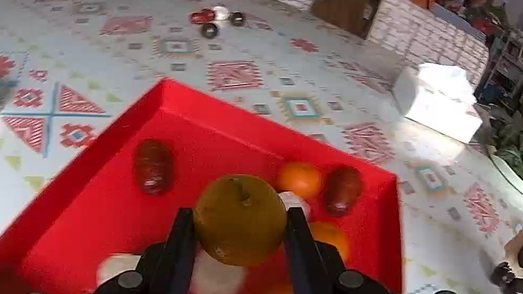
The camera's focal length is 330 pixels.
Input: If the camera pans left, does the red tray at (94, 199) leave the frame earlier or later than whatever is at the centre right now?
[A] later [B] earlier
Output: [A] later
Input: Swinging the camera right or left: which one points it more at the red tray at (94, 199)?
[A] left [B] right
Output: [A] left
